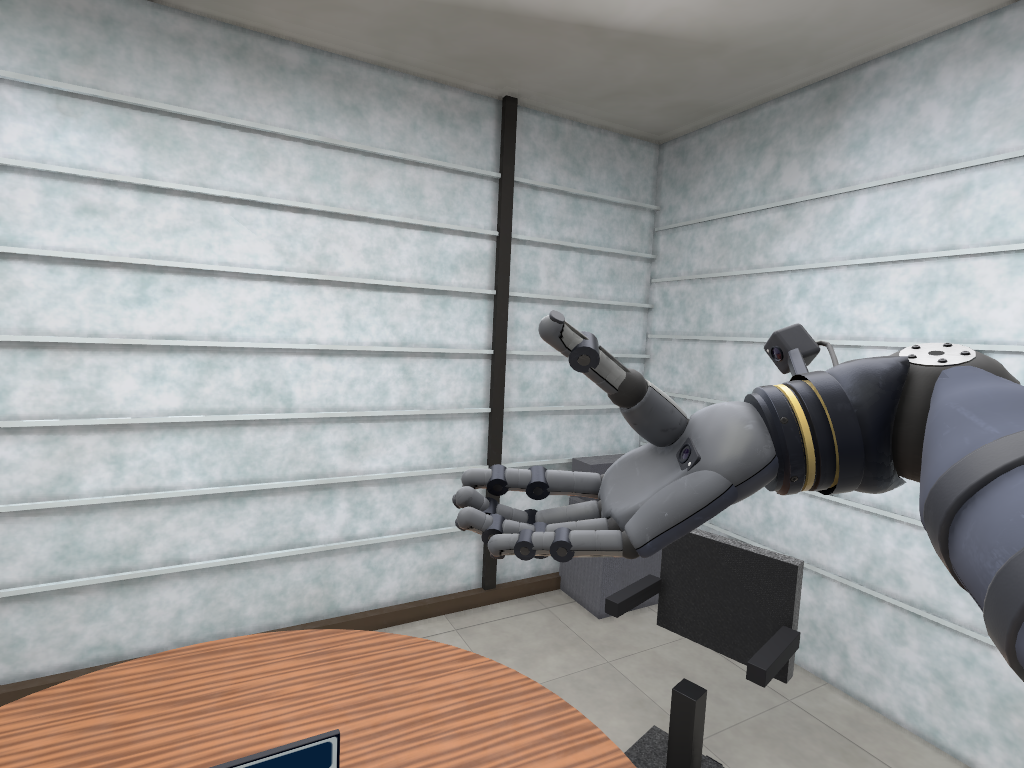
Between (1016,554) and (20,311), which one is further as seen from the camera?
(20,311)

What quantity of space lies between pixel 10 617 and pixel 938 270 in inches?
151.25

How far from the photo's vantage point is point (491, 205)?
2885 mm

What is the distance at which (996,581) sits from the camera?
17.2 cm

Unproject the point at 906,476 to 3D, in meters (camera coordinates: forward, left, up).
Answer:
(0.279, -0.205, -0.048)

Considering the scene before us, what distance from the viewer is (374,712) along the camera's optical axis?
108.2 cm

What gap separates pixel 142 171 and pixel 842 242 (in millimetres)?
2967

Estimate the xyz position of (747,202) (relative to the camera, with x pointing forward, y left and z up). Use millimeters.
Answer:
(2827, -1237, 953)

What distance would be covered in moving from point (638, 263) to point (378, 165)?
1684mm

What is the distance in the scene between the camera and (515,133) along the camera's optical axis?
283.3cm

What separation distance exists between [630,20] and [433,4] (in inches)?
29.89

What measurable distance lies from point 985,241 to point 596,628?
7.796 feet

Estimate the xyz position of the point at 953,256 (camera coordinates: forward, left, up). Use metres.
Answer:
(2.036, -1.670, 0.482)

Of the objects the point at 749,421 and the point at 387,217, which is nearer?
the point at 749,421

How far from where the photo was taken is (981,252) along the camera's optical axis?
195.0cm

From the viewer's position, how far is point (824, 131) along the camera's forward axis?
2.467m

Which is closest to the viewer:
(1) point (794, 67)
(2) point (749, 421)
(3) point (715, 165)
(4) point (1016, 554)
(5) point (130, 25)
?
(4) point (1016, 554)

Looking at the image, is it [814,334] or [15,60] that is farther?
[814,334]

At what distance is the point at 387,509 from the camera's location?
2779mm

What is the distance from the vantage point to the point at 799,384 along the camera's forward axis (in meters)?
0.283

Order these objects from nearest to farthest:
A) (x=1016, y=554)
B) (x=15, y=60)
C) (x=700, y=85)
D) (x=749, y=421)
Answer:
(x=1016, y=554) < (x=749, y=421) < (x=15, y=60) < (x=700, y=85)

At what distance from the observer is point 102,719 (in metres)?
1.029

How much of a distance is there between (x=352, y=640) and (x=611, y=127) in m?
2.968
